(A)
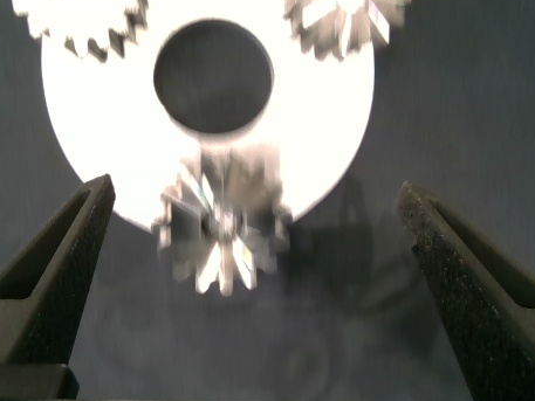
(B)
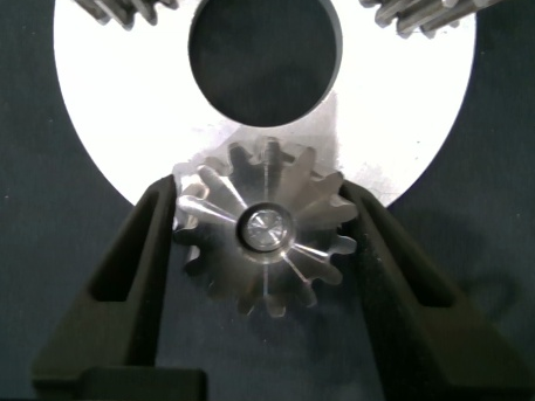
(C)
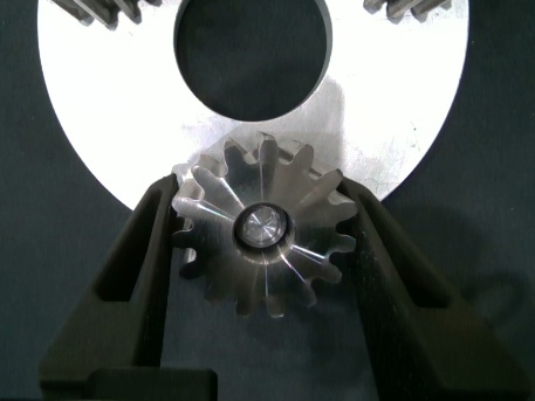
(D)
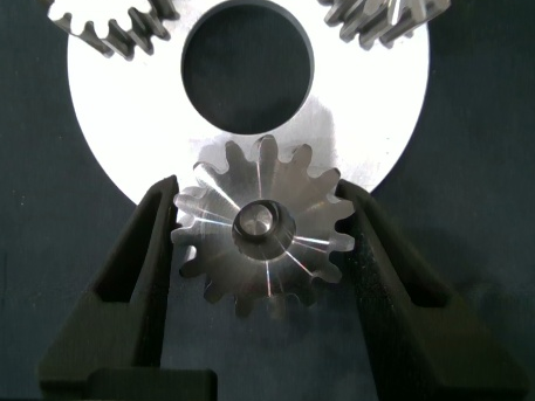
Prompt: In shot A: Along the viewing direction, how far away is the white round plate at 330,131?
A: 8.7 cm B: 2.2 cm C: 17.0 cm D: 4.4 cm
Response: C: 17.0 cm

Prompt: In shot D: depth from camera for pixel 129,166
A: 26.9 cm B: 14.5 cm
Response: B: 14.5 cm

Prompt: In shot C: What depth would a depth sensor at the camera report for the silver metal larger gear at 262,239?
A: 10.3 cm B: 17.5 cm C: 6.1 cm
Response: A: 10.3 cm

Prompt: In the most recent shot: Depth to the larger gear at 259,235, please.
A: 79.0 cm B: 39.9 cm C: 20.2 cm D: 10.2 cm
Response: D: 10.2 cm

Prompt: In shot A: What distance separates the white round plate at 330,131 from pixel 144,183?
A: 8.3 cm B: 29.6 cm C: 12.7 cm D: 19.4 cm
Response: A: 8.3 cm

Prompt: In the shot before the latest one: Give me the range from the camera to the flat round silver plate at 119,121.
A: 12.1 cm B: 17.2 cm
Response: A: 12.1 cm

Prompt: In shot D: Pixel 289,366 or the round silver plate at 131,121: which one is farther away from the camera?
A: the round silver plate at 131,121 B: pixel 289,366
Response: B: pixel 289,366

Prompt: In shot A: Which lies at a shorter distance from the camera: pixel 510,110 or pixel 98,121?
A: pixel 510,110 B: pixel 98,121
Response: B: pixel 98,121

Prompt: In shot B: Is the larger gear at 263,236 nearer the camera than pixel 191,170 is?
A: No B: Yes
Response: B: Yes

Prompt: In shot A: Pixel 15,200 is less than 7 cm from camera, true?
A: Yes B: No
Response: B: No

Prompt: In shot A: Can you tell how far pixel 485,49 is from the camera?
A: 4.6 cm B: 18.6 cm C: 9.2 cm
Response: B: 18.6 cm

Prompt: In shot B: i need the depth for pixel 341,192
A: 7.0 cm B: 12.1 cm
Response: B: 12.1 cm

